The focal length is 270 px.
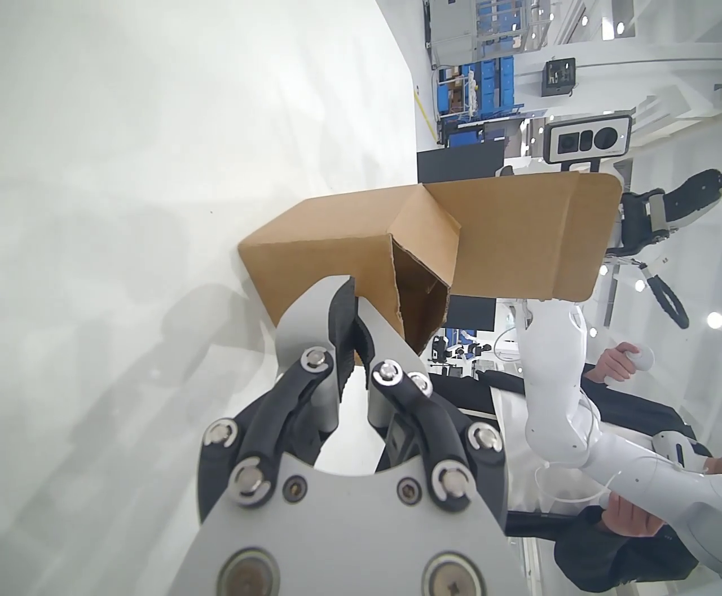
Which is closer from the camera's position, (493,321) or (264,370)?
(264,370)

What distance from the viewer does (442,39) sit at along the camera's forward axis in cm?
438.1

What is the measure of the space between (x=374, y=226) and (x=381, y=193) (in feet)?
0.16

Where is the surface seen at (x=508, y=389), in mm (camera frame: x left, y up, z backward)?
(-434, -243, -736)

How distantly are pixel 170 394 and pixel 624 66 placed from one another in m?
8.72

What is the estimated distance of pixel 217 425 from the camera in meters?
0.07

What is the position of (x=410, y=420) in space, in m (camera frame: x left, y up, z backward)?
(-0.016, -0.032, -0.071)

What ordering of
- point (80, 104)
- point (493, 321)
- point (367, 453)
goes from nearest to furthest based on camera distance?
point (80, 104)
point (367, 453)
point (493, 321)

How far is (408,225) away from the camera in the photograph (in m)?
0.13

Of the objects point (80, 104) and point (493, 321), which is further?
point (493, 321)

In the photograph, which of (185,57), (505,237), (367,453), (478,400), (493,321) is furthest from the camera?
(493,321)

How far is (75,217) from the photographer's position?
3.15 inches

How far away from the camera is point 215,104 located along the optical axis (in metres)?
0.13

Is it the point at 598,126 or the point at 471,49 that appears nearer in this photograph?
the point at 598,126

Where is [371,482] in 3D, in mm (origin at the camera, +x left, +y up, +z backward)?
(-4, -40, -59)

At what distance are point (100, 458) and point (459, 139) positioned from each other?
25.397 feet

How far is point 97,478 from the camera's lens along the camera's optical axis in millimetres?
85

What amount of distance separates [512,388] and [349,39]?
0.82 m

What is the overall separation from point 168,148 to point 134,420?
4.30 inches

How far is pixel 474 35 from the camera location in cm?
425.2

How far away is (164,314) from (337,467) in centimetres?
22.4

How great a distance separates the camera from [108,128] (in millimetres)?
87

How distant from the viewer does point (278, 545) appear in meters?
0.05
